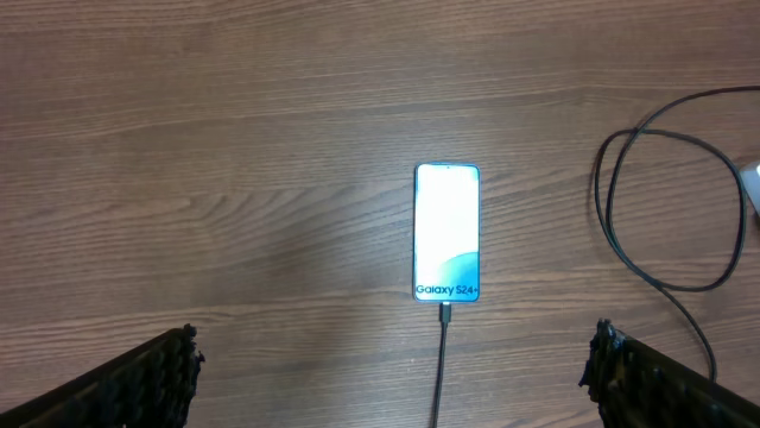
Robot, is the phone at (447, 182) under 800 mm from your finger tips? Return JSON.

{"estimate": true}

